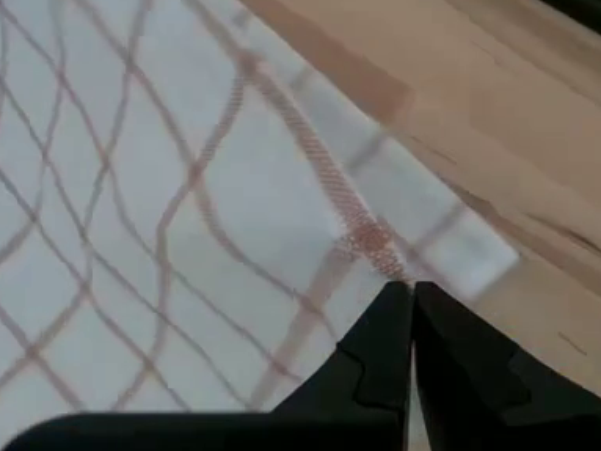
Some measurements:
What's the as-the-crow-flies distance from the surface at 578,38 to the surface at 438,69?
(A) 9cm
(B) 31cm
(C) 17cm
(D) 57cm
=> A
distance from camera to the surface at 479,198?
(A) 29cm
(B) 17cm
=> A
Taking depth into account, what's the distance between the surface at 356,304 and the surface at 287,121?
(A) 36cm
(B) 7cm
(C) 21cm
(D) 12cm
=> D
